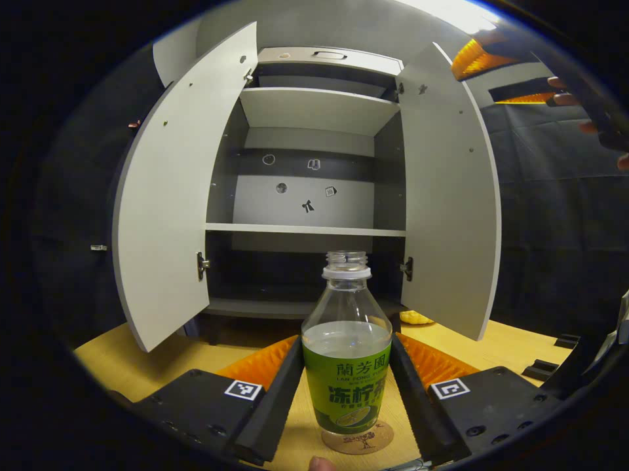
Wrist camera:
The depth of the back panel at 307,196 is 0.725 metres.
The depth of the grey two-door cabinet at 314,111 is 0.592 metres.
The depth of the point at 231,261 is 0.647 metres.
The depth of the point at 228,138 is 0.510 metres.
